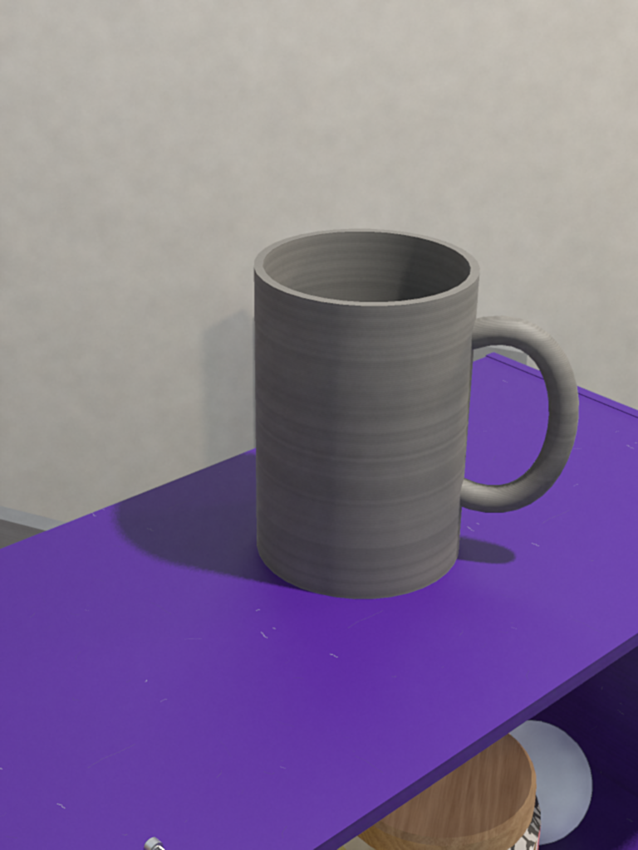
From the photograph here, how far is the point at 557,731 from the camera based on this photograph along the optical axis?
593 millimetres

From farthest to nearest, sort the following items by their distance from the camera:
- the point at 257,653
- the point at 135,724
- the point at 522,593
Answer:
the point at 522,593 > the point at 257,653 > the point at 135,724

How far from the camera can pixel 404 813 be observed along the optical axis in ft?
1.553

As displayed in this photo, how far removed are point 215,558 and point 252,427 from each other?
2.255m

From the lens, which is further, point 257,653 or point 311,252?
point 311,252

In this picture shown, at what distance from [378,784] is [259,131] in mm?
2176

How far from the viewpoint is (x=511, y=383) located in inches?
23.18

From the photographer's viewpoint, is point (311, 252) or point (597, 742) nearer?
point (311, 252)

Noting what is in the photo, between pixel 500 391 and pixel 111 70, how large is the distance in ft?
6.276

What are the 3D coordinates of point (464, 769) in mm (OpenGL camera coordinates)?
(57, -135, -495)

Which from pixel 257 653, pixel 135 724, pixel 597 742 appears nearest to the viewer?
pixel 135 724

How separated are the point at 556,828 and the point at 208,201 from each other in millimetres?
2016

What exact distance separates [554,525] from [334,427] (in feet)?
0.385

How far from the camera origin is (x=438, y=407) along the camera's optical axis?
16.05 inches

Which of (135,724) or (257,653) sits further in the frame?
(257,653)

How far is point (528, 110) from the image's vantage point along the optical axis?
8.172 ft

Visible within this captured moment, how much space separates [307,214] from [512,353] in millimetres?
515

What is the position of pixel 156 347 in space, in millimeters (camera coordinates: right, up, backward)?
(-333, 159, -2586)

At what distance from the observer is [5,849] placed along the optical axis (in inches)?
12.95

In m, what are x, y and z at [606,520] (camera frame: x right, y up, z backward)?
(0.109, -0.037, -0.480)

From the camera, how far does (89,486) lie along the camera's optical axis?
2706 millimetres

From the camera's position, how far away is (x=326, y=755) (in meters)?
0.362

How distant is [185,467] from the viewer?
8.936 ft
